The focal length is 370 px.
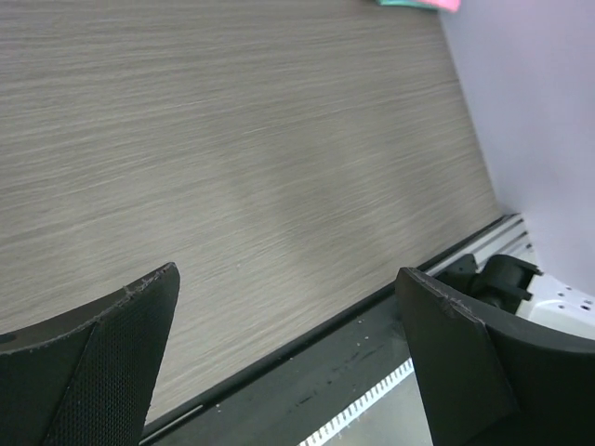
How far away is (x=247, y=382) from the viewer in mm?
448

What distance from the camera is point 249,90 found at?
1.632 ft

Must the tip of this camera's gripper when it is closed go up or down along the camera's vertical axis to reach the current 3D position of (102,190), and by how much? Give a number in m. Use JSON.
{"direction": "up", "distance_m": 0.055}

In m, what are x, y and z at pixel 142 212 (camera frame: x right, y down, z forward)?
(-0.175, -0.014, 0.410)

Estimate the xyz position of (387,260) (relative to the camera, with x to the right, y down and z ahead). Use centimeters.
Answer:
(14.3, 5.7, 58.7)

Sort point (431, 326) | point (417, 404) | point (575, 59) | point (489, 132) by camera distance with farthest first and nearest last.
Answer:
point (489, 132) > point (575, 59) > point (417, 404) > point (431, 326)

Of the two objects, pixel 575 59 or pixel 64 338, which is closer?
pixel 64 338

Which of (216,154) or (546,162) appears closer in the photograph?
(216,154)

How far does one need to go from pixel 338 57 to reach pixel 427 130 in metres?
0.219

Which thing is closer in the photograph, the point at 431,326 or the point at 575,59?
the point at 431,326

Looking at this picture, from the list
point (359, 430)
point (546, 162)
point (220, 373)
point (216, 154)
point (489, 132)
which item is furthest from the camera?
point (489, 132)

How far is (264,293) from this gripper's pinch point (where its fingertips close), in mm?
334

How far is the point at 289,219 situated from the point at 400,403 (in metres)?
0.339

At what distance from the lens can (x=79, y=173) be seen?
38.2 centimetres

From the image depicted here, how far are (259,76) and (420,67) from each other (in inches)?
13.89

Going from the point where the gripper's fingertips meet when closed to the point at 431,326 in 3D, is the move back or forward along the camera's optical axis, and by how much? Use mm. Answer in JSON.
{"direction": "back", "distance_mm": 37}

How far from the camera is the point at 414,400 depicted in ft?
1.906

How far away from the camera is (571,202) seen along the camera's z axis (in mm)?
717

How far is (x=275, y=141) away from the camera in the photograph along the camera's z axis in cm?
50.8

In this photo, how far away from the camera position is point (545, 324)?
0.490m

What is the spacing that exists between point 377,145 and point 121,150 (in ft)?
1.280

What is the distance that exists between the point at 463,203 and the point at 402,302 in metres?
0.633

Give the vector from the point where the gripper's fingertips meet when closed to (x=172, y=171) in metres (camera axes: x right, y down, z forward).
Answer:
(-0.146, -0.082, 0.283)

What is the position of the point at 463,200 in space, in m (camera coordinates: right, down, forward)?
(0.321, -0.048, 0.706)

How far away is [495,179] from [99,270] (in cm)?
80.5

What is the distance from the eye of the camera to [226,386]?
0.435 m

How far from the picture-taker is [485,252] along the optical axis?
0.721 metres
